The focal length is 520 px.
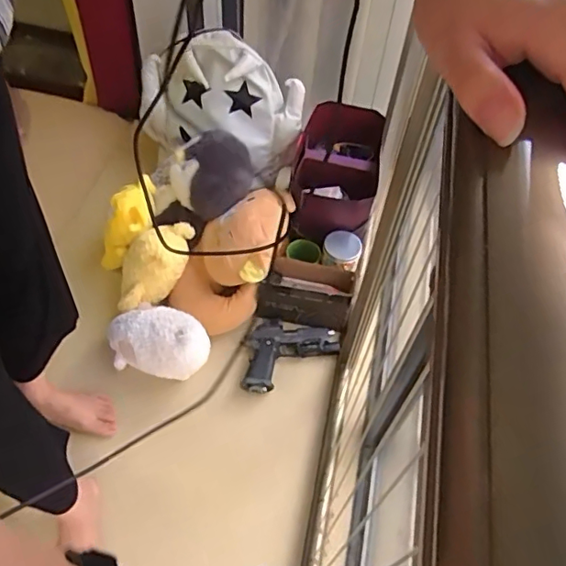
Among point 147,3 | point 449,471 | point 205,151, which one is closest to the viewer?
point 449,471

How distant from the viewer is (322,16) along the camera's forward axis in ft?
5.824

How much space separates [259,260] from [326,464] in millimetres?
428

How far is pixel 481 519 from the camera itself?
125mm

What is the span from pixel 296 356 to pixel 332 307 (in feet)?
0.447

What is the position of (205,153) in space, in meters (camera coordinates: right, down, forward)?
(-0.165, -0.277, 1.134)

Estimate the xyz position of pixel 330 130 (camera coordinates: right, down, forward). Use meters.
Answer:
(0.127, -0.405, 1.401)

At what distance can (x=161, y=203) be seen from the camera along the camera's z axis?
1.184 m

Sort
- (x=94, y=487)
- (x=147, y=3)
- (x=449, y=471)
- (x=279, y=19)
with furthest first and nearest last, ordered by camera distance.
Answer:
(x=279, y=19) > (x=147, y=3) > (x=94, y=487) > (x=449, y=471)

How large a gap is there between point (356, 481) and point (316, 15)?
1499 millimetres

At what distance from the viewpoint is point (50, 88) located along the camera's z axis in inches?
71.94

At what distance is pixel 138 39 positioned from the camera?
1.434 meters

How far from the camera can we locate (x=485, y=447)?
0.435 ft

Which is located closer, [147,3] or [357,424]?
[357,424]

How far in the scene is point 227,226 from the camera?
113.2 cm

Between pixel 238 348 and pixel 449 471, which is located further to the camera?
pixel 238 348

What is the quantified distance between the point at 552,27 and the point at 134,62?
147.7 centimetres

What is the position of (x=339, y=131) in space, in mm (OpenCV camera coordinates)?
(152, -404, 1405)

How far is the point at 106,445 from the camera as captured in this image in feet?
3.238

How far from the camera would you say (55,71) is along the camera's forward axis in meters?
1.900

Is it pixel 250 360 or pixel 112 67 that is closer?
pixel 250 360

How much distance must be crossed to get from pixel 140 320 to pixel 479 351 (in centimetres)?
98.1

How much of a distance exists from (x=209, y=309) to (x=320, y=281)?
26.1 centimetres
